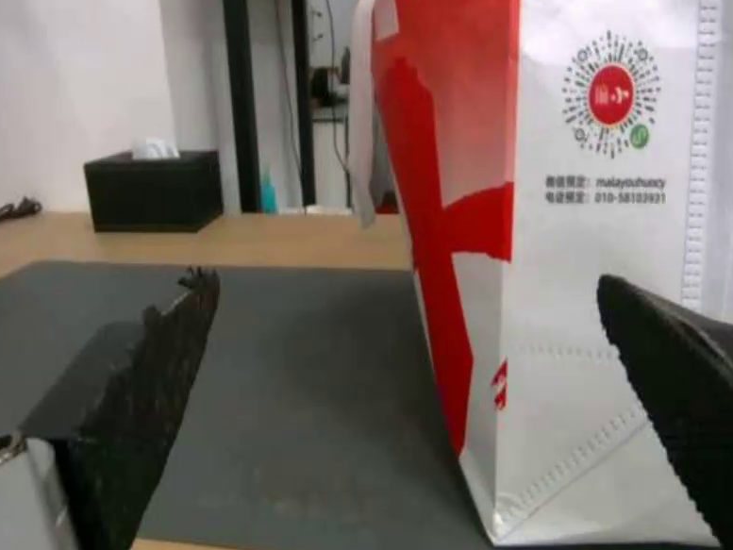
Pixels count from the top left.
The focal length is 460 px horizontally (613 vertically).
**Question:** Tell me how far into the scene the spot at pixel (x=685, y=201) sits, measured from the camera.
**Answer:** ~22.8 cm

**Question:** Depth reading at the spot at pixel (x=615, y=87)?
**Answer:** ~22.4 cm

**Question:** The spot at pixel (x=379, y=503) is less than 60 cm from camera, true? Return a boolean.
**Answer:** true

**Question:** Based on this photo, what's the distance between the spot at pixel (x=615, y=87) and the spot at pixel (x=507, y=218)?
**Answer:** ~7.0 cm

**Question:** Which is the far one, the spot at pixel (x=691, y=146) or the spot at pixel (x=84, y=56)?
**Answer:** the spot at pixel (x=84, y=56)

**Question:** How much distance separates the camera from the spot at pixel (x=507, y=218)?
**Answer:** ~24.3 cm

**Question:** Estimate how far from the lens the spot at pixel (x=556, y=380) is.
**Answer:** ~25.6 cm

